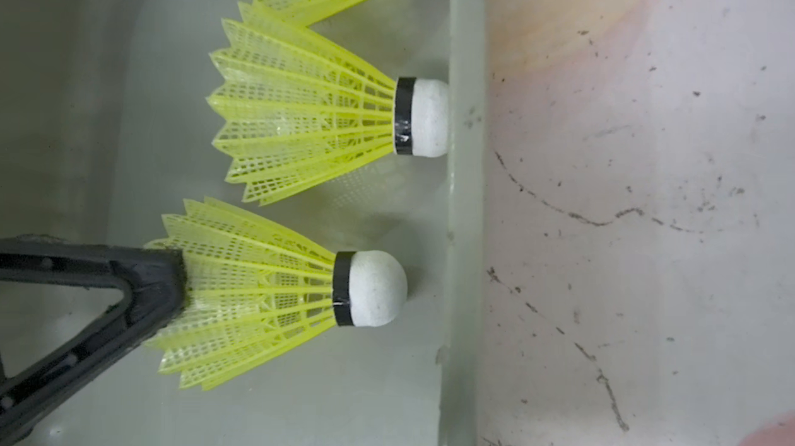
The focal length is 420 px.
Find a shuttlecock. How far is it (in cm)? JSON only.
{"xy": [274, 289], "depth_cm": 13.6}
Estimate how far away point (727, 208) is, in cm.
13.3
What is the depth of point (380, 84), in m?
0.146
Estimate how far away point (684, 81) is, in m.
0.140
